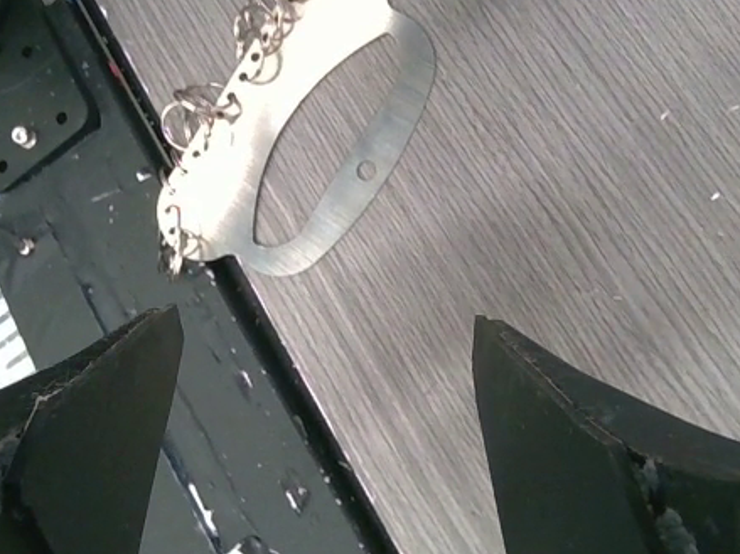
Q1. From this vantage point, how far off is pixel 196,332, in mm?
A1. 289 mm

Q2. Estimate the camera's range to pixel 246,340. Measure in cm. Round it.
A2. 28 cm

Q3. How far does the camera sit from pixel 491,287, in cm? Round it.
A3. 26 cm

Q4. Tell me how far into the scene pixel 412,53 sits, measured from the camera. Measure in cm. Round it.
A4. 27 cm

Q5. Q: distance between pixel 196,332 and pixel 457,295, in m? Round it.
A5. 0.12 m

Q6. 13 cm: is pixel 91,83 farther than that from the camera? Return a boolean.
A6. true

